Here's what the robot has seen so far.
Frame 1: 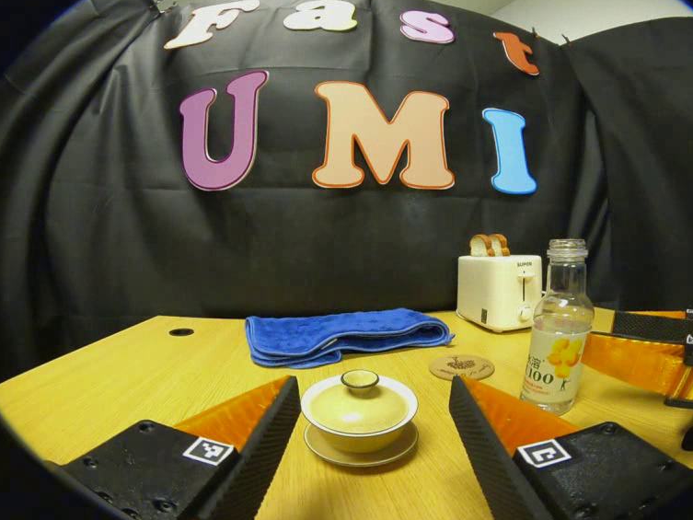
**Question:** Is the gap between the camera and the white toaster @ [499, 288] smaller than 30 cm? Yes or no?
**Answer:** No.

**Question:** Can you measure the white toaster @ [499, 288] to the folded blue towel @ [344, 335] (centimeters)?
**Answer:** Approx. 29.8 cm.

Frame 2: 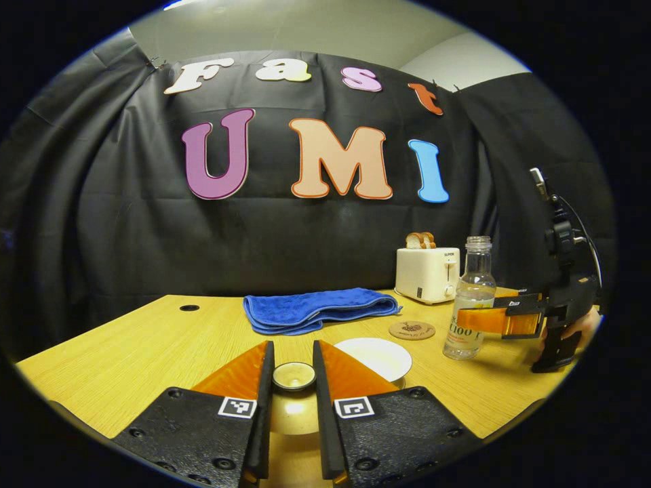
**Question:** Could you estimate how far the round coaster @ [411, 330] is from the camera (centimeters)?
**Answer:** Approx. 35.7 cm.

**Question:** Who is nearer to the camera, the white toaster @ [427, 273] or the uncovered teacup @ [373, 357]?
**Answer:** The uncovered teacup.

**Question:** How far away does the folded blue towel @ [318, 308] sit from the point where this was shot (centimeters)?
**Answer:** Approx. 41.5 cm.

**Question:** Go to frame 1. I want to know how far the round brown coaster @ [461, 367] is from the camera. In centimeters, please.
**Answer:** Approx. 35.1 cm.

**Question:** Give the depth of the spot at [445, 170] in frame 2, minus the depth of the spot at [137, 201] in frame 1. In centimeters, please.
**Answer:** 18.3 cm.

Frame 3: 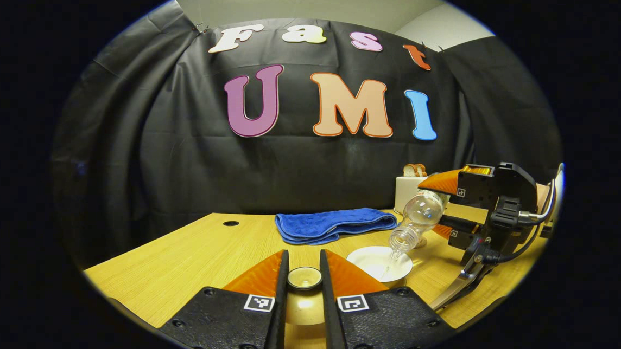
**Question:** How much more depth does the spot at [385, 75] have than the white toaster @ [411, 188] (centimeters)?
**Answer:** Approx. 13.6 cm.

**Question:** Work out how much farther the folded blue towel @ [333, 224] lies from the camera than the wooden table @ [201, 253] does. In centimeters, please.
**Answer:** Approx. 15.6 cm.

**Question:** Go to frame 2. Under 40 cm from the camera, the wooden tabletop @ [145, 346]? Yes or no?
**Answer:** Yes.

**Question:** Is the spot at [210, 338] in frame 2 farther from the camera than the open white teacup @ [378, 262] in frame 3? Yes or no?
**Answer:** Yes.

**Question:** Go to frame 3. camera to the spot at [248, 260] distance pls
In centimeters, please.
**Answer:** Approx. 27.2 cm.

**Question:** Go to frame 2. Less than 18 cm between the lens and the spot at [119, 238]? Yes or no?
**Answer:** No.

